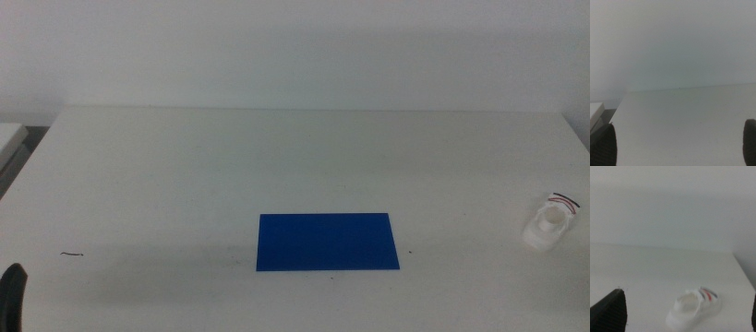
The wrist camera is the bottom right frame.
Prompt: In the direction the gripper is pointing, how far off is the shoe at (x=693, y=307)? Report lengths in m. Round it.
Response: Roughly 0.23 m

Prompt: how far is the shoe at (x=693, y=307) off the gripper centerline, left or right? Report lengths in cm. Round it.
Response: 2 cm to the right

